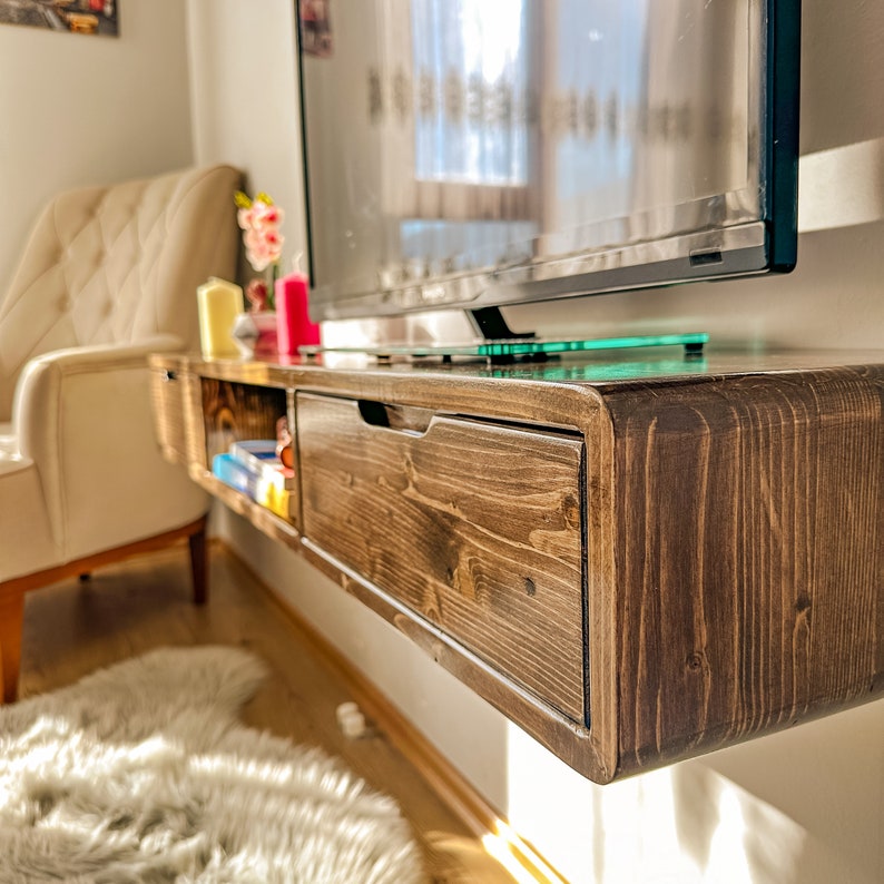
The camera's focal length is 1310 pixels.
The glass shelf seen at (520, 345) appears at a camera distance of 126.8 centimeters.
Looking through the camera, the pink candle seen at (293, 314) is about 205.1 centimeters away.
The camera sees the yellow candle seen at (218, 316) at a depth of 233.2 centimeters.
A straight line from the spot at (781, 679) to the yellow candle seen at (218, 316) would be 151.6 centimeters long.
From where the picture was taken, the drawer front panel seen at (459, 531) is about 113.1 centimeters away.
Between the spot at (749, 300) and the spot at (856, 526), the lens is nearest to the spot at (856, 526).
